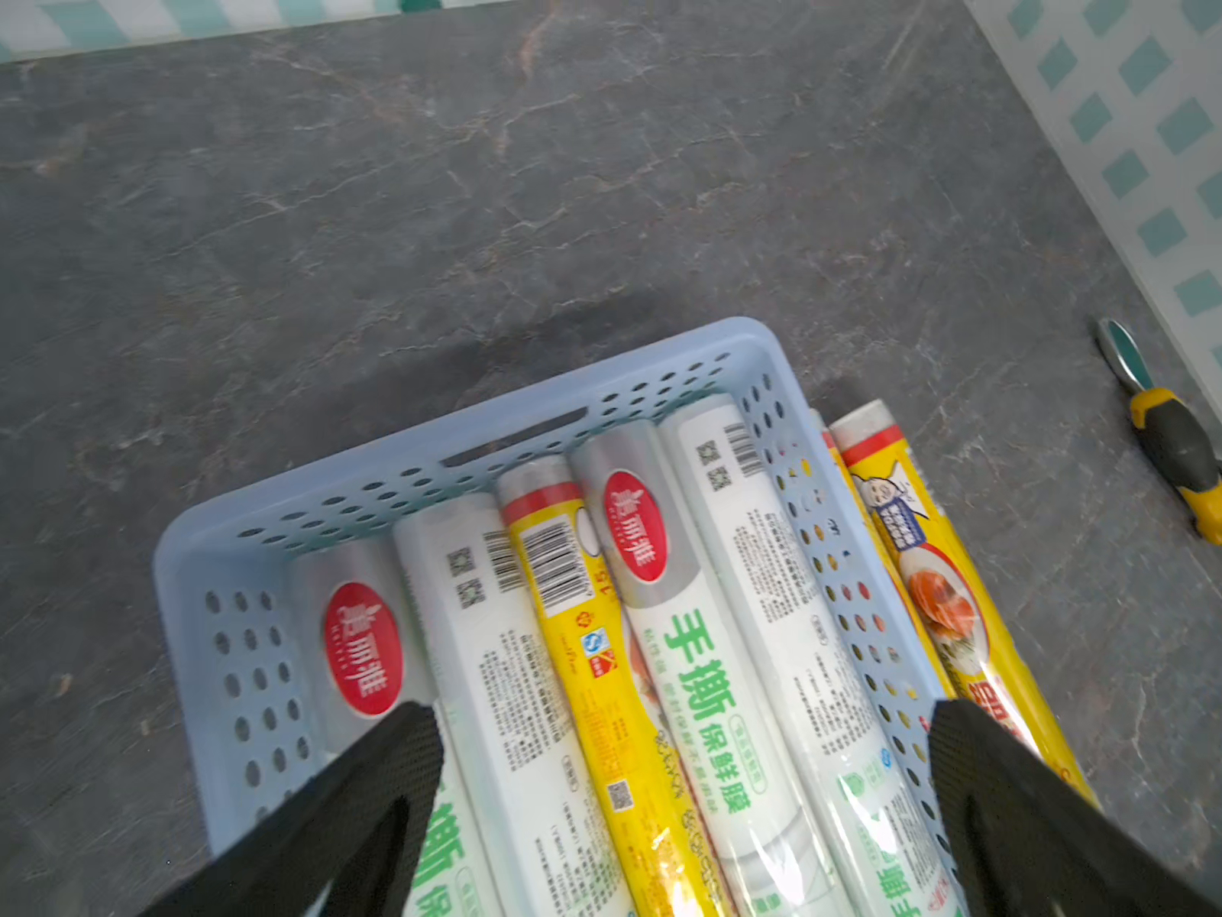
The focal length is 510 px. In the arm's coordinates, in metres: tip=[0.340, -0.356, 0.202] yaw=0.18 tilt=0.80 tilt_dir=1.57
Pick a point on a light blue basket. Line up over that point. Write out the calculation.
Light blue basket: pixel (229, 549)
Spot straight below the gripper: (613, 671)
Error right in the picture ≈ -0.147 m
Error up in the picture ≈ 0.044 m
Picture right, in the arm's axes = (cos(yaw), sin(yaw)) = (cos(0.18), sin(0.18)) = (0.984, 0.179)
Picture up, in the arm's axes = (-sin(yaw), cos(yaw)) = (-0.179, 0.984)
Move = error right * picture right + error up * picture up = -0.147 * (0.984, 0.179) + 0.044 * (-0.179, 0.984) = (-0.153, 0.017) m
Target = tip + move = (0.340, -0.356) + (-0.153, 0.017) = (0.187, -0.339) m
Distance to move = sqrt((-0.153)^2 + 0.017^2) = 0.154 m
Lined up before the move (within 0.02 m)? 0.154 >= 0.02, so no
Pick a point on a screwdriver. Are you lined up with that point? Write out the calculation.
Screwdriver: pixel (1176, 444)
Spot straight below the gripper: (613, 671)
Error right in the picture ≈ 0.381 m
Error up in the picture ≈ 0.129 m
Picture right, in the arm's axes = (cos(yaw), sin(yaw)) = (cos(0.18), sin(0.18)) = (0.984, 0.179)
Picture up, in the arm's axes = (-sin(yaw), cos(yaw)) = (-0.179, 0.984)
Move = error right * picture right + error up * picture up = 0.381 * (0.984, 0.179) + 0.129 * (-0.179, 0.984) = (0.352, 0.195) m
Target = tip + move = (0.340, -0.356) + (0.352, 0.195) = (0.692, -0.161) m
Distance to move = sqrt(0.352^2 + 0.195^2) = 0.402 m
Lined up (within 0.02 m)? 0.402 >= 0.02, so no
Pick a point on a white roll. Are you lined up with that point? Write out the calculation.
White roll: pixel (555, 864)
Spot straight below the gripper: (613, 671)
Error right in the picture ≈ -0.020 m
Error up in the picture ≈ -0.066 m
Picture right, in the arm's axes = (cos(yaw), sin(yaw)) = (cos(0.18), sin(0.18)) = (0.984, 0.179)
Picture up, in the arm's axes = (-sin(yaw), cos(yaw)) = (-0.179, 0.984)
Move = error right * picture right + error up * picture up = -0.020 * (0.984, 0.179) + (-0.066) * (-0.179, 0.984) = (-0.008, -0.069) m
Target = tip + move = (0.340, -0.356) + (-0.008, -0.069) = (0.332, -0.425) m
Distance to move = sqrt((-0.008)^2 + (-0.069)^2) = 0.069 m
Lined up (within 0.02 m)? 0.069 >= 0.02, so no
